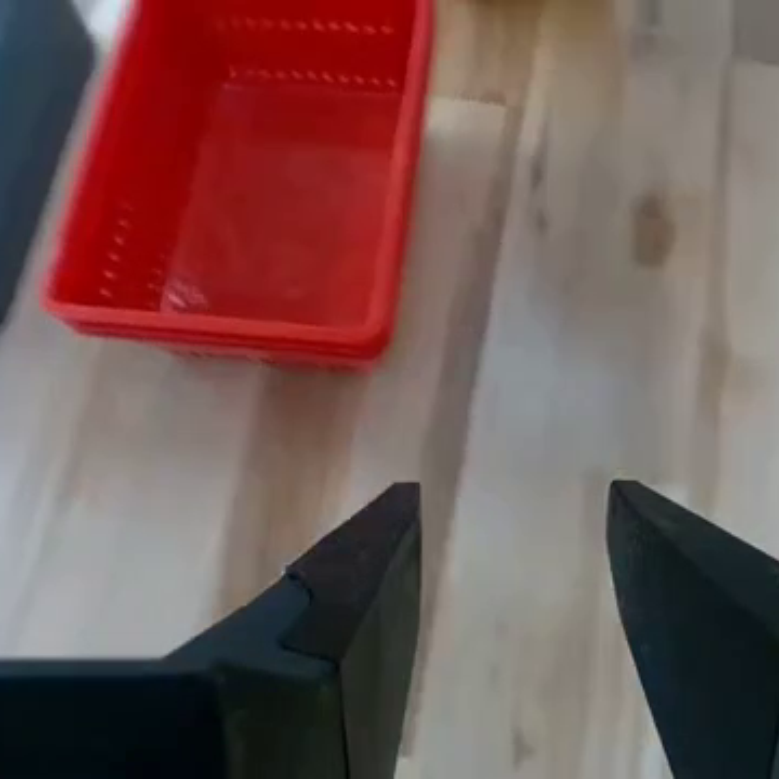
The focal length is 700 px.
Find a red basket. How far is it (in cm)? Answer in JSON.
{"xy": [249, 195], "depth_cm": 30.8}
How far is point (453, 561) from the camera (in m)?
0.270
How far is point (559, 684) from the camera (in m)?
0.258
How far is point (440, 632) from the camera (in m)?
0.263
